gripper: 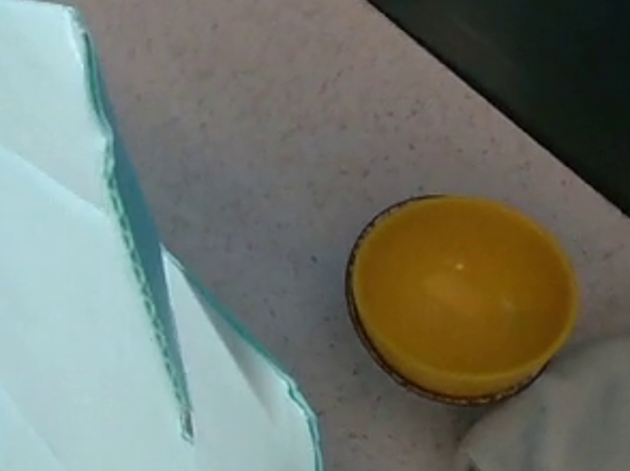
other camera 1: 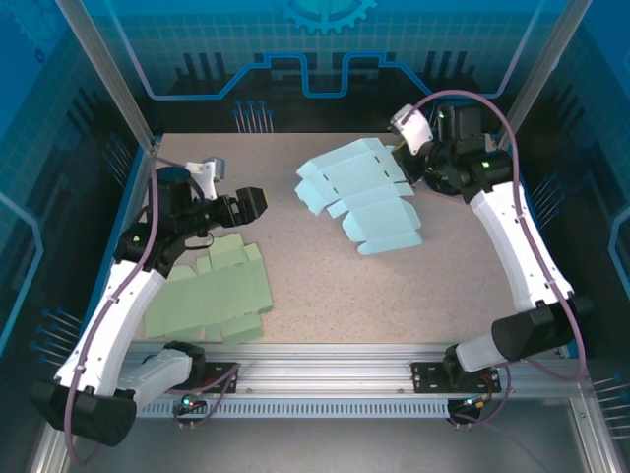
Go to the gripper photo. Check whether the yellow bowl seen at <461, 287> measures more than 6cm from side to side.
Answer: Yes
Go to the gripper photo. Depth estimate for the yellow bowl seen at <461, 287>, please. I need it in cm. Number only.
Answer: 45.5
